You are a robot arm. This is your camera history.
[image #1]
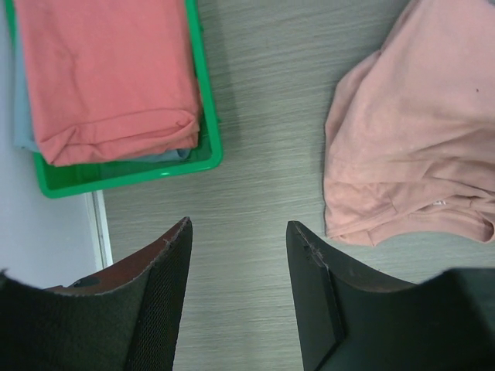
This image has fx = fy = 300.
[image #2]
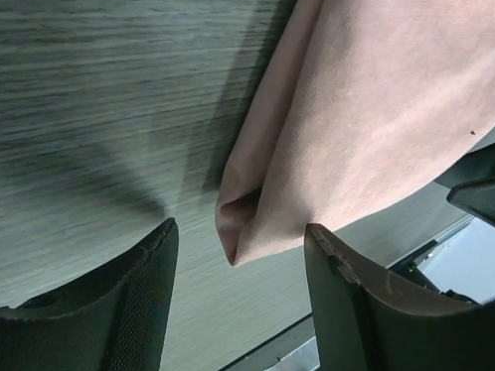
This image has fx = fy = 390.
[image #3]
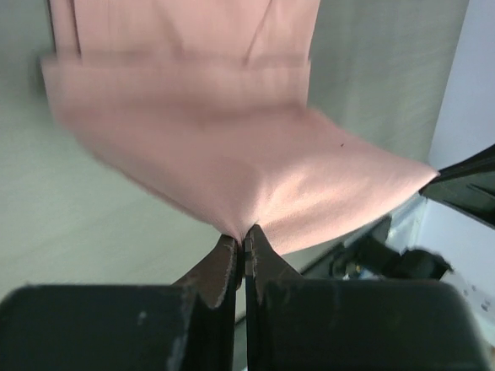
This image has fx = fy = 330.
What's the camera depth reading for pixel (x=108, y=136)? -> 206 millimetres
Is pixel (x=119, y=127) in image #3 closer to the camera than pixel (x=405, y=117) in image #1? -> yes
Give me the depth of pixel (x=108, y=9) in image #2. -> 84 millimetres
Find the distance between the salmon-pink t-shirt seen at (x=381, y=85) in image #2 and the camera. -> 130 millimetres
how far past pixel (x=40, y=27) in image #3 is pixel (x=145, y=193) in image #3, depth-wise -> 88 millimetres
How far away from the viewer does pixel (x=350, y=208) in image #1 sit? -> 386 millimetres
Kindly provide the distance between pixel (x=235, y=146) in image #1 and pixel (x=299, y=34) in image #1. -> 168 millimetres
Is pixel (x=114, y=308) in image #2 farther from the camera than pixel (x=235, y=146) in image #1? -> no
